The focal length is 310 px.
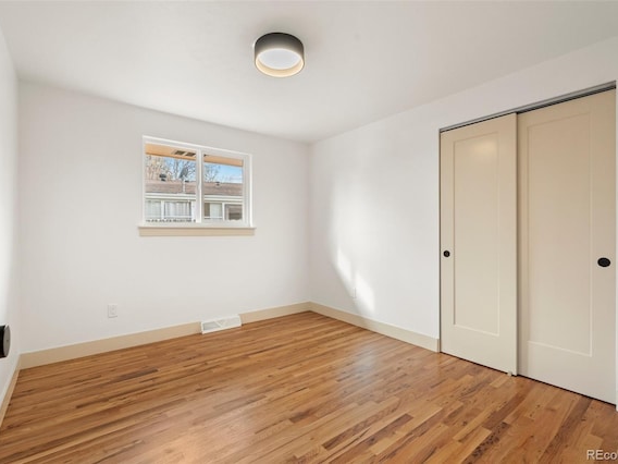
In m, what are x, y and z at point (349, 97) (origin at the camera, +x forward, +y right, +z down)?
(3.09, 0.40, -1.32)

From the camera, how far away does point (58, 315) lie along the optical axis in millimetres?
2889

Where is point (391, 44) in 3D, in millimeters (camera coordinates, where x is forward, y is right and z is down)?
(2215, 580, -1325)

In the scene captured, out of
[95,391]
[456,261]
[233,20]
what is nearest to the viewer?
[233,20]

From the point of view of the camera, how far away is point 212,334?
11.9 ft

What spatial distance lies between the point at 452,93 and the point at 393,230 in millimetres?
1477

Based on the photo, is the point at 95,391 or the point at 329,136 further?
the point at 329,136

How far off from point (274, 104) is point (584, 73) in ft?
8.34

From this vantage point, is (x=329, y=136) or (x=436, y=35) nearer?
(x=436, y=35)

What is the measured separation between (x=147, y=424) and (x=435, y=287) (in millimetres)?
2657

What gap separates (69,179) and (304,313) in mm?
3226

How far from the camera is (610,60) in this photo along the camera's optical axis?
2.14 meters

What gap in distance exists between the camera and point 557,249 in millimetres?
2439

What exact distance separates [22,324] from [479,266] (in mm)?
4085

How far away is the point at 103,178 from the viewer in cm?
314

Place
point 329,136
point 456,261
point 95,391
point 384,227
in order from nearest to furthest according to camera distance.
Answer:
1. point 95,391
2. point 456,261
3. point 384,227
4. point 329,136

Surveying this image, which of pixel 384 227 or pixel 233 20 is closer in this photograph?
pixel 233 20

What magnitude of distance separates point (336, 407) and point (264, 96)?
275 centimetres

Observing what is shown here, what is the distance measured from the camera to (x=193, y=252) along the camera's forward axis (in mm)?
3699

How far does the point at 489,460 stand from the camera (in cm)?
165

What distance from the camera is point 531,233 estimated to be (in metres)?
2.58

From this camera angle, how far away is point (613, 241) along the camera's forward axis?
2.18 m

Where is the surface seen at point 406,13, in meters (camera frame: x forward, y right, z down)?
(1.92, 0.60, -1.33)
